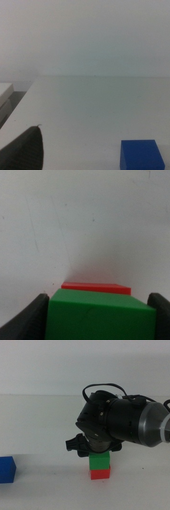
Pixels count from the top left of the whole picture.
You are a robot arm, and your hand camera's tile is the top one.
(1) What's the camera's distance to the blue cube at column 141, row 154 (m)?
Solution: Approximately 0.286 meters.
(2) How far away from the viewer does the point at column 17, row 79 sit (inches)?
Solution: The point at column 17, row 79 sits about 26.4 inches away.
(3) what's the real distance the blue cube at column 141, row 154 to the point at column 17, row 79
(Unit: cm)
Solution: Around 48.8 centimeters.
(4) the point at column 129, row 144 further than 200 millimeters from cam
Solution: Yes
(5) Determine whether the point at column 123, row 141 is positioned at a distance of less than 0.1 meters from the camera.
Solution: No
